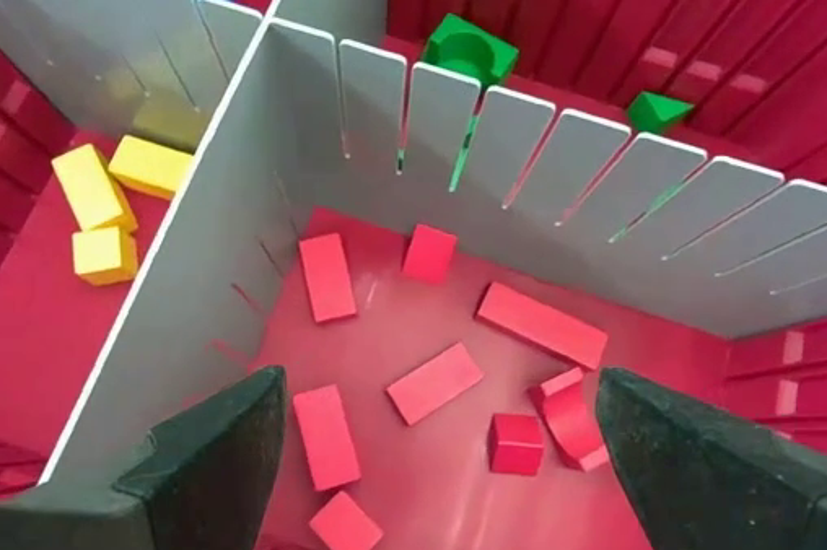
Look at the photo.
Q: Can u tell how long one of the red blocks is
(in cm) Tell me briefly.
A: Maybe 6.0 centimeters.
Q: How far off is the red blocks from whoever took this picture? (in cm) Tell me briefly.
A: 35.7 centimeters, roughly.
Q: How much jaw opening does one of the red blocks require? (in cm) Tell me briefly.
A: Somewhere near 2.9 centimeters.
